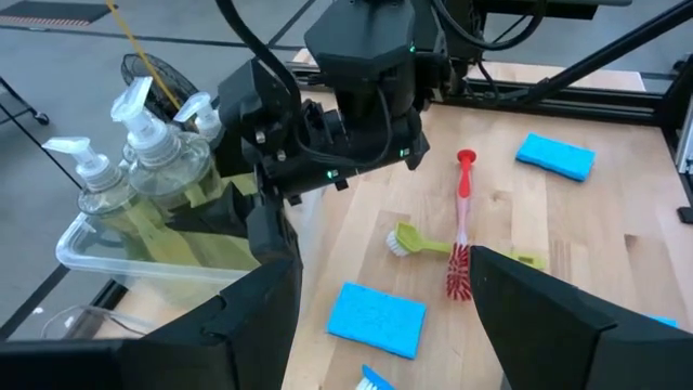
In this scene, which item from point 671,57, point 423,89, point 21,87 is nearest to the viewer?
point 423,89

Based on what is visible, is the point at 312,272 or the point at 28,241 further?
the point at 28,241

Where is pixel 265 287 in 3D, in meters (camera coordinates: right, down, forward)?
(-0.019, 0.020, 0.078)

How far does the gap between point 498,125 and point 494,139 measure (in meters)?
0.041

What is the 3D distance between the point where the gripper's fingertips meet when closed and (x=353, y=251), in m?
0.384

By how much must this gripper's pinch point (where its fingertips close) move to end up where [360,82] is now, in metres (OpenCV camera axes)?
(-0.004, -0.088, 0.100)

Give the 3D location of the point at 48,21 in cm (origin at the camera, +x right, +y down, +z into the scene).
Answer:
(-312.3, -184.0, 360.6)

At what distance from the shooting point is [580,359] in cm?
6.1

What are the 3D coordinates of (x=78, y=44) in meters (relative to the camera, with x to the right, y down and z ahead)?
(-2.523, -1.431, 3.232)

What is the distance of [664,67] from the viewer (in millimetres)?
2180

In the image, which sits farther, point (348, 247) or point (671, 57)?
point (671, 57)

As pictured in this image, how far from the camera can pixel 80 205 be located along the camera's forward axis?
0.320 meters

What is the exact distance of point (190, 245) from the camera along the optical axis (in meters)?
0.362

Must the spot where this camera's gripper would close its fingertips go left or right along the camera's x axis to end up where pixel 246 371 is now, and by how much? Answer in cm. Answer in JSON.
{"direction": "left", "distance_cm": 3.0}

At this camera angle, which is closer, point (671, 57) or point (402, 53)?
point (402, 53)

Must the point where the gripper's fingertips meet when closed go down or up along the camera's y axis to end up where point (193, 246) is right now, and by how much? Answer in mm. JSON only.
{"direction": "down", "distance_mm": 31}

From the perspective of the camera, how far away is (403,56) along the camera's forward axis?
199 mm

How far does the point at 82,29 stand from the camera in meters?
3.471

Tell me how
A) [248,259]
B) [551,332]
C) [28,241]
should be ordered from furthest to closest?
[28,241] → [248,259] → [551,332]

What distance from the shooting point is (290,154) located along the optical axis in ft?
0.848

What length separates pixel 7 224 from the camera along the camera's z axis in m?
1.808

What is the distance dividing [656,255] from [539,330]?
20.31 inches

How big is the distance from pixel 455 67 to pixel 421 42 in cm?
43.0

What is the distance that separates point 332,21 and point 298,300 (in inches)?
6.65

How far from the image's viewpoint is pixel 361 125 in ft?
0.853

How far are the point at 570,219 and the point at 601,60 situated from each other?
26.8cm
